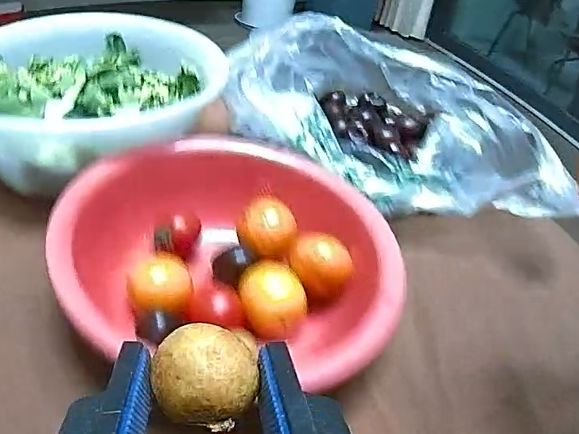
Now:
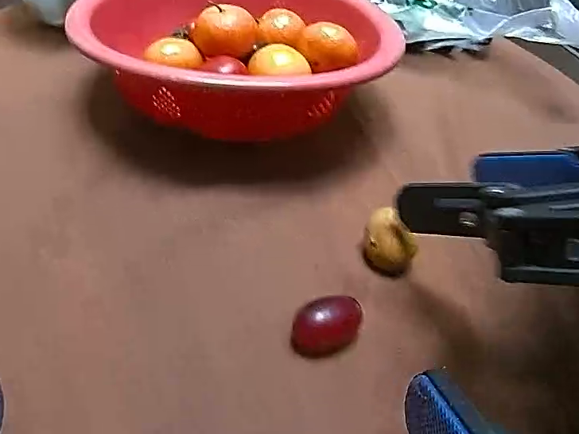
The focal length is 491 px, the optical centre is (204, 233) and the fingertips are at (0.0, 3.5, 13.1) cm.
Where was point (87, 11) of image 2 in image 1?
[65, 231]
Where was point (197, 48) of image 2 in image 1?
[185, 273]
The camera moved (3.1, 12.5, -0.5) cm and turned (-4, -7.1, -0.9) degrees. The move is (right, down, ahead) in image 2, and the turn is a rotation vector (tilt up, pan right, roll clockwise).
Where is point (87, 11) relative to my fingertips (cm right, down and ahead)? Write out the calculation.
Same point in image 1: (65, 231)
Lens distortion: too large to triangulate
Depth by eye ≈ 28.9 cm
Right of the camera ≈ -7.6 cm
Down from the camera ≈ -14.4 cm
From the fingertips = (right, down, depth) - fingertips = (-7.6, -14.4, 28.9) - (0.0, 3.5, 13.1) = (-7.6, -17.9, 15.8) cm
Between the fingers? no
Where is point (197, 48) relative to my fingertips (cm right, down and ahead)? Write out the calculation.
Same point in image 1: (185, 273)
Lens distortion: small
With the camera's turn undone = (185, 273) rotated by (4, 7.1, 0.9) degrees = (246, 239)
Disparity in y = 239 - 48 = 191 px
Pixels from centre = 239 - 233 = 6 px
Depth = (focal length · move down - pixels from centre · move ahead) / disparity = (491 · 12.5 - 6 · (-0.5)) / 191 = (6137.5 - (-3)) / 191 = 6140.5 / 191 = 32.1 cm
Right of the camera ≈ -0.5 cm
Down from the camera ≈ -12.7 cm
From the fingertips = (right, down, depth) - fingertips = (-0.5, -12.7, 32.1) - (0.0, 3.5, 13.1) = (-0.5, -16.2, 19.0) cm
Between the fingers? no
